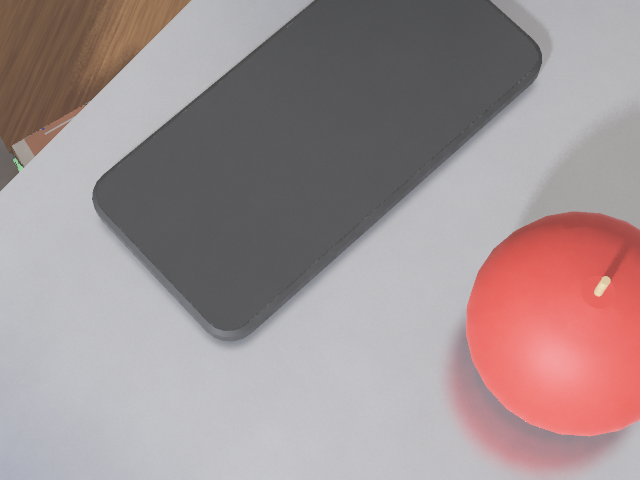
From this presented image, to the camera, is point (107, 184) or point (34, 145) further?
point (34, 145)

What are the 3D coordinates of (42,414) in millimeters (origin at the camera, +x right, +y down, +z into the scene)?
(-86, 54, 420)

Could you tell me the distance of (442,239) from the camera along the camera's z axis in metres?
0.440

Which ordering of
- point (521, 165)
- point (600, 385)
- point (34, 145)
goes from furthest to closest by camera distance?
point (34, 145), point (521, 165), point (600, 385)

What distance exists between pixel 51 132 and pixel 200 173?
66.0 cm

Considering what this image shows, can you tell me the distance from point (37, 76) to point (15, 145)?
0.410 feet

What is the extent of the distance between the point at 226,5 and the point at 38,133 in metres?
0.632

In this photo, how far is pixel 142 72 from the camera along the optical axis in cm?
46.0

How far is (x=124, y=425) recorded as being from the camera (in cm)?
41.9

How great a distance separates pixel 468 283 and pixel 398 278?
23 mm

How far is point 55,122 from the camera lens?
3.527ft

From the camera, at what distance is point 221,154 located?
441 millimetres

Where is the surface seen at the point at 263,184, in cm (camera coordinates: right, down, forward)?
(-1.8, -1.8, 43.8)

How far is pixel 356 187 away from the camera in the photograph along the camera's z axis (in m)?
0.437

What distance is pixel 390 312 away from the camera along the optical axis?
431 mm

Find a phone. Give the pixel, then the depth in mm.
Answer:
(308,148), 442 mm

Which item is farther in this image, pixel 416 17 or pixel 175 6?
pixel 175 6

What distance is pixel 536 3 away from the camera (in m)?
0.470
